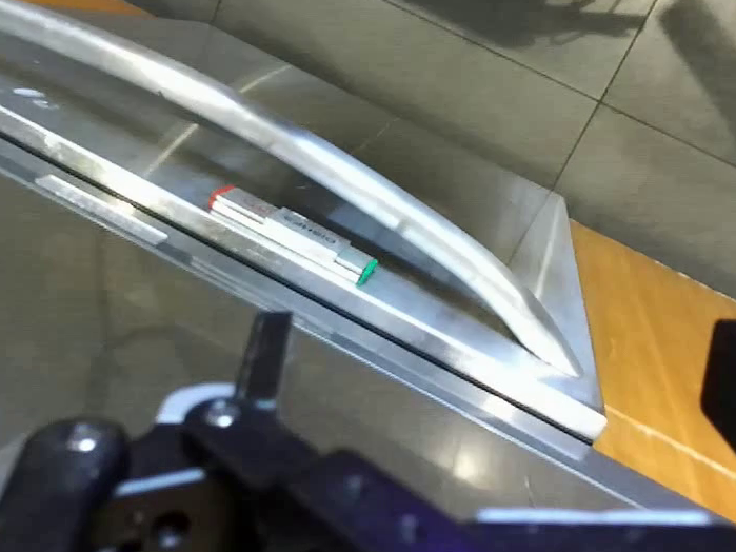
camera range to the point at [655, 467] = 48.5 cm
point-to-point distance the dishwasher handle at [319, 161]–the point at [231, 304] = 10.9 cm
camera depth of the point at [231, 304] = 40.1 cm
